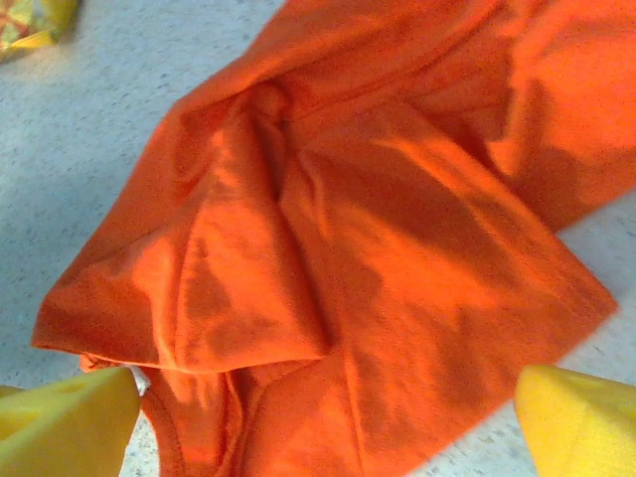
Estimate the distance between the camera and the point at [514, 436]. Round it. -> ~0.17 metres.
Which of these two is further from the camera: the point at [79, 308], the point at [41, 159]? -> The point at [41, 159].
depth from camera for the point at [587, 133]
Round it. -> ~0.16 metres.
